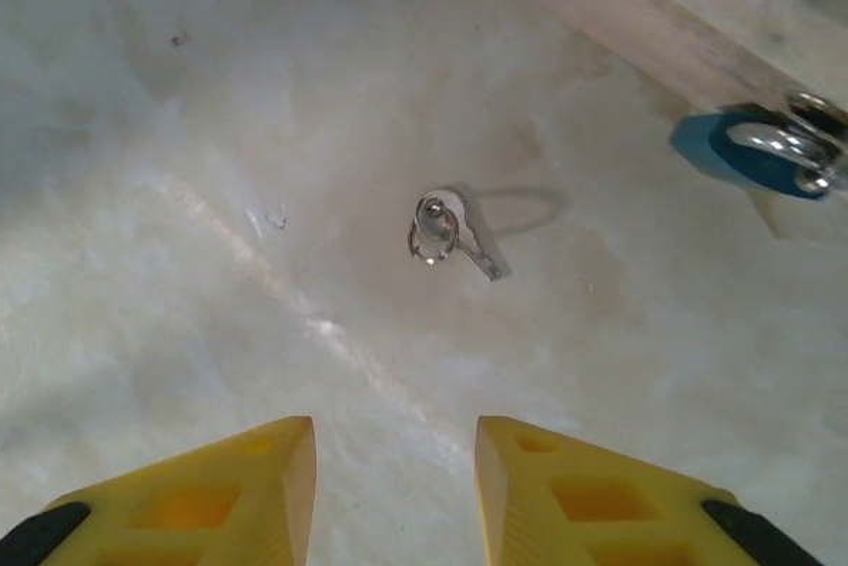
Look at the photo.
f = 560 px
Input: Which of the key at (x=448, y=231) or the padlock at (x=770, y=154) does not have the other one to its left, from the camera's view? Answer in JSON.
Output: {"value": "the key"}
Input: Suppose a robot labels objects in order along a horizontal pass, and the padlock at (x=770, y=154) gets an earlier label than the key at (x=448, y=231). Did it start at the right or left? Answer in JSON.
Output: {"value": "right"}
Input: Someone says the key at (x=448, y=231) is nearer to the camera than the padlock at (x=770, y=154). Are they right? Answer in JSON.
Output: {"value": "no"}
